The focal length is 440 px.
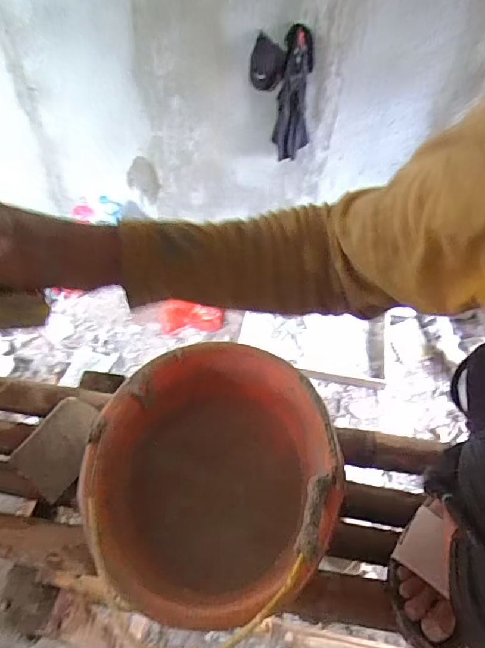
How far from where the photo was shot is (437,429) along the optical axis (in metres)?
2.498

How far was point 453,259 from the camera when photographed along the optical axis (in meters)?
0.243

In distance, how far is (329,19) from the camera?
2201mm

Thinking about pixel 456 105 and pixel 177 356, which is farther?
pixel 456 105

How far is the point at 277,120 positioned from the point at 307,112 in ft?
0.579

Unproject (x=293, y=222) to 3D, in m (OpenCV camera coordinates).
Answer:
(0.041, -0.081, 0.352)

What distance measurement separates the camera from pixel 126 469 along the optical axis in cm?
48.4

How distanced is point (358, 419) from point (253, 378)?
2.128 m

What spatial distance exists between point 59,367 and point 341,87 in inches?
88.74

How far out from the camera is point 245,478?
538 mm

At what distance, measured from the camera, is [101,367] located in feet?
9.062

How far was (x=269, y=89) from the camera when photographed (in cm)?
244.1

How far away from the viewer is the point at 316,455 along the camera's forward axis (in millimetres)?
520

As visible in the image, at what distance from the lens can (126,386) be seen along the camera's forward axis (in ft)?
1.591

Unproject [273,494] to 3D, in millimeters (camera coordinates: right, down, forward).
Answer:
(37, 203, 527)

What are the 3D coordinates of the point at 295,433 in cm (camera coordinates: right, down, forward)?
(6.4, 13.2, 53.4)

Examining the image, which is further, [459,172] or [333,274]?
[333,274]

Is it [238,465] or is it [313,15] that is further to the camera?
[313,15]

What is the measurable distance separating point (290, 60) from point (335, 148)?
20.27 inches

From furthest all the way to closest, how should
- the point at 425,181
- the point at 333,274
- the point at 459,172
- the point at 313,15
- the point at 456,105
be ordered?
the point at 456,105
the point at 313,15
the point at 333,274
the point at 425,181
the point at 459,172

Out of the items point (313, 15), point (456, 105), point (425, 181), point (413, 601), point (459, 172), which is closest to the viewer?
point (459, 172)

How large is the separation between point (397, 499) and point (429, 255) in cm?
47.4

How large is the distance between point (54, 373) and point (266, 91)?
2032mm
